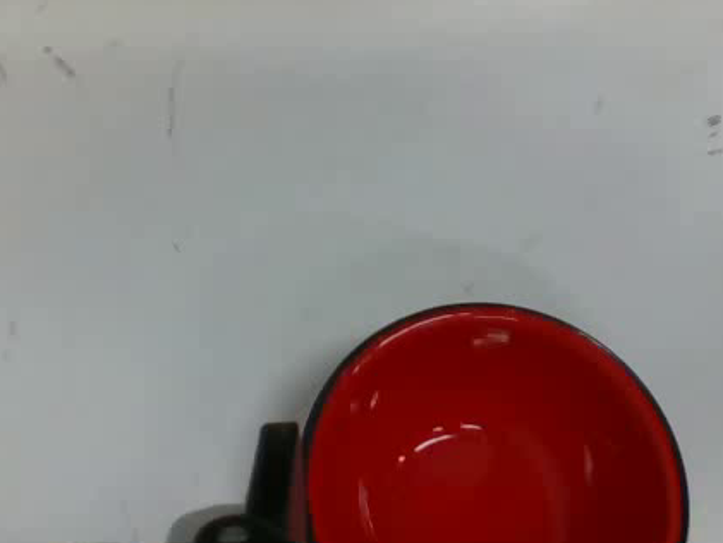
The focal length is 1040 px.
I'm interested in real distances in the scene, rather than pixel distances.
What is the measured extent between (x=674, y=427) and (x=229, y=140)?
26.8 centimetres

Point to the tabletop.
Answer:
(230, 220)

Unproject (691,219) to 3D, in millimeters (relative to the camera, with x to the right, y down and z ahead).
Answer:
(170, -27, 543)

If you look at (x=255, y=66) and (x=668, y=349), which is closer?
(x=668, y=349)

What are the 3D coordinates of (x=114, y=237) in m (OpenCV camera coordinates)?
(-0.125, -0.017, 0.524)

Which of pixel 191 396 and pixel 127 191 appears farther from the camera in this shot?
pixel 127 191

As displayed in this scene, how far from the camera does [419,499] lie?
450 mm

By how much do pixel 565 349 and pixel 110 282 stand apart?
224 millimetres

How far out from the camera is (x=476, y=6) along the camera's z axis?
23.83 inches

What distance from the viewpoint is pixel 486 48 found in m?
0.591

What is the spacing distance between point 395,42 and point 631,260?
18.0cm

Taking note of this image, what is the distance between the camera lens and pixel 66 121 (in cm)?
55.5

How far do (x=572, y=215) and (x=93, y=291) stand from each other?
0.807ft

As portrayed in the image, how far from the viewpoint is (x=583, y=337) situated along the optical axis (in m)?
0.441

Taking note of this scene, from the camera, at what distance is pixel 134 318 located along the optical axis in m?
0.503

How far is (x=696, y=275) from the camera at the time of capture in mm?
528

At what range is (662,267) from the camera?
0.529 metres

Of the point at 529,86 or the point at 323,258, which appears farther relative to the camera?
the point at 529,86
